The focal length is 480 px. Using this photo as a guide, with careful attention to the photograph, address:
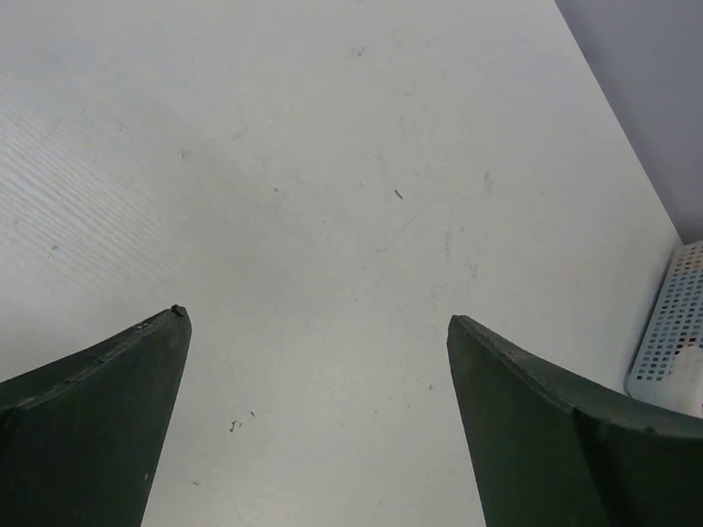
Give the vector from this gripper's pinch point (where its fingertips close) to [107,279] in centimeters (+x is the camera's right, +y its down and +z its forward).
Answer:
(-14.0, -0.9, 13.8)

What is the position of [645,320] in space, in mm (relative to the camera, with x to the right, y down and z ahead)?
(448, 87, 737)

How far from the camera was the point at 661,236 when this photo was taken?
2.529ft

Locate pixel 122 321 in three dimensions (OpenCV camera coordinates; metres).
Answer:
(-0.144, 0.036, 0.292)

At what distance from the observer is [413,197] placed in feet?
1.457

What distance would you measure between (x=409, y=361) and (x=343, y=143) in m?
0.205

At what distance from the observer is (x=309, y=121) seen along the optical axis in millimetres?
376

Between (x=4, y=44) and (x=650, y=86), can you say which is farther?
(x=650, y=86)

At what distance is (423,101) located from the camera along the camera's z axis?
17.83 inches

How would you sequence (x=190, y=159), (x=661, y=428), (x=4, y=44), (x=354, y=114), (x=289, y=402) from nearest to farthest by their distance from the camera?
(x=661, y=428)
(x=4, y=44)
(x=190, y=159)
(x=289, y=402)
(x=354, y=114)

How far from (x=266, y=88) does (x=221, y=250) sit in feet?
0.415

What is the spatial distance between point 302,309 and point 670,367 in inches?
21.99

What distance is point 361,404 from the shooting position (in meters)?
0.408

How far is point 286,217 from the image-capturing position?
1.190 ft

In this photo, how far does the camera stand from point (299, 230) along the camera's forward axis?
37.0 cm

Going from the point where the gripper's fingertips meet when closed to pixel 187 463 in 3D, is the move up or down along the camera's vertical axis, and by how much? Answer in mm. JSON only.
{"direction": "down", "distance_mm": 118}

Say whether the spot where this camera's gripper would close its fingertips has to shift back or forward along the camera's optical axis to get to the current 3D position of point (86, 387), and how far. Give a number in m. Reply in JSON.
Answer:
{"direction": "back", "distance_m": 0.061}

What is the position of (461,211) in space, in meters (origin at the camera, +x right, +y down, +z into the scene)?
(0.111, -0.052, 0.485)

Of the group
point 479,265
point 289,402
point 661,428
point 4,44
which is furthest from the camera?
point 479,265

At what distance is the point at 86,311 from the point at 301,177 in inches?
7.08

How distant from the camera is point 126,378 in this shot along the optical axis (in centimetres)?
10.5

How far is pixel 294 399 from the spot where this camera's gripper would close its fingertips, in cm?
23.7

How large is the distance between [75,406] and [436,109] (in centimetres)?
43.7

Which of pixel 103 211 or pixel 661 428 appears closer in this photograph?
pixel 661 428

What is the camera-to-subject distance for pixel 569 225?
609 mm

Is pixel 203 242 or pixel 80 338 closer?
pixel 80 338

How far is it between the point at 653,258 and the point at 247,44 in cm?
69.8
